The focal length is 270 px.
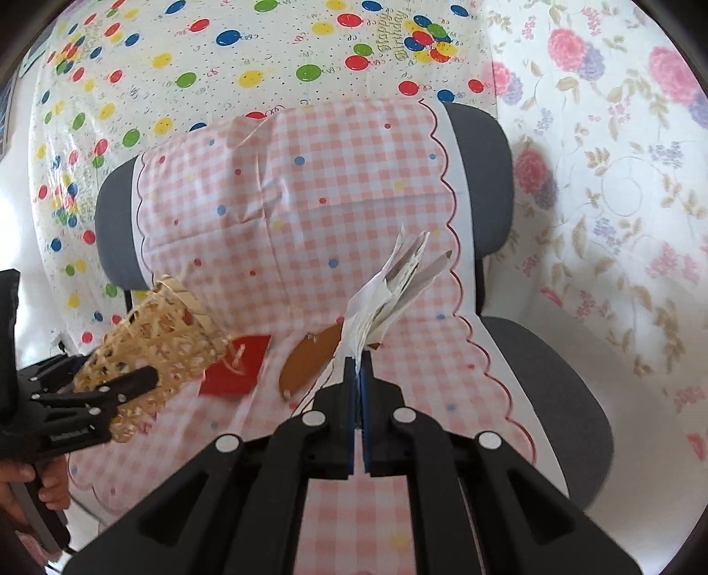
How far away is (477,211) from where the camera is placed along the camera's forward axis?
37.1 centimetres

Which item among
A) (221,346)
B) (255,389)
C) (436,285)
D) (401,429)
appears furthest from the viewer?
(436,285)

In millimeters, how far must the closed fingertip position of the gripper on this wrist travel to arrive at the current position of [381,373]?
201

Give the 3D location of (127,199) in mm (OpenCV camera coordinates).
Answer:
(-436, -191, 367)

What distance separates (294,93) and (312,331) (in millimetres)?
480

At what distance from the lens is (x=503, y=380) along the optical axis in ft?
0.905

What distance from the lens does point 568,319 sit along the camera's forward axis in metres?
0.459

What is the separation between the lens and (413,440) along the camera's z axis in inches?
2.64

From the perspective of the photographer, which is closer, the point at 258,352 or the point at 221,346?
the point at 221,346

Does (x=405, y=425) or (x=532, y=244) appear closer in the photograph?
(x=405, y=425)

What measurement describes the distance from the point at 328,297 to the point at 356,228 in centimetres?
11.9

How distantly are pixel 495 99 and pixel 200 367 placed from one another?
81.5 centimetres

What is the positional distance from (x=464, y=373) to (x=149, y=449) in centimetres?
37.5

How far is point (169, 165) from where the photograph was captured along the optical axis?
0.353 metres

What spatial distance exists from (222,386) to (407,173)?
379 millimetres

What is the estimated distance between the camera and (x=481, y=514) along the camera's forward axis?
0.158 ft

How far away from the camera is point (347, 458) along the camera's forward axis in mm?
66

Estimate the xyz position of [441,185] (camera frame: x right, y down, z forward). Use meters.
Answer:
(0.131, -0.167, 0.365)

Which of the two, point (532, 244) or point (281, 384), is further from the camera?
point (532, 244)

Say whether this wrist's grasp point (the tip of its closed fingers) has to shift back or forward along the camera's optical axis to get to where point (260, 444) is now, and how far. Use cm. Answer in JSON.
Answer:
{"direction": "back", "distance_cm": 5.9}

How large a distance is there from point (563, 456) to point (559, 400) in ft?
0.249

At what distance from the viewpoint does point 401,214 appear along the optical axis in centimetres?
38.0

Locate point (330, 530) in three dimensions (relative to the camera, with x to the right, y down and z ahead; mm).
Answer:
(-18, 179, 154)

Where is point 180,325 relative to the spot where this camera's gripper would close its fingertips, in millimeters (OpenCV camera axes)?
(-134, -16, 51)

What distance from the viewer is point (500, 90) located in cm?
47.0

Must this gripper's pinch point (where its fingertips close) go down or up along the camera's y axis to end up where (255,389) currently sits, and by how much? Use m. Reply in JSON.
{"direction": "down", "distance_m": 0.068}

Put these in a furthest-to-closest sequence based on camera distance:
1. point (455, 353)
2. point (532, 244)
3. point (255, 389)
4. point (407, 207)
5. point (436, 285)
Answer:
point (532, 244), point (436, 285), point (407, 207), point (455, 353), point (255, 389)
